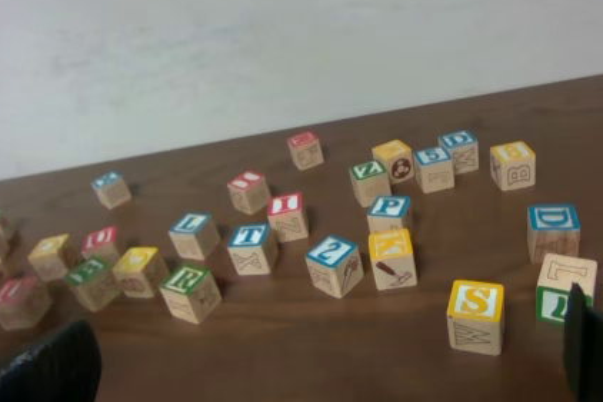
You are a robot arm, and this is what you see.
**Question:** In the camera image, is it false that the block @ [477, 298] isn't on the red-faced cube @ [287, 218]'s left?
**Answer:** No.

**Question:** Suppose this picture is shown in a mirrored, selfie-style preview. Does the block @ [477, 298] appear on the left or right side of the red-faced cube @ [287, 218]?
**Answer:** Left.

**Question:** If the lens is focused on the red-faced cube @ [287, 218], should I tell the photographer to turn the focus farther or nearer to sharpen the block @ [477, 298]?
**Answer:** Nearer.

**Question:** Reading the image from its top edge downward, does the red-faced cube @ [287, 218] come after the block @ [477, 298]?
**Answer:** No.

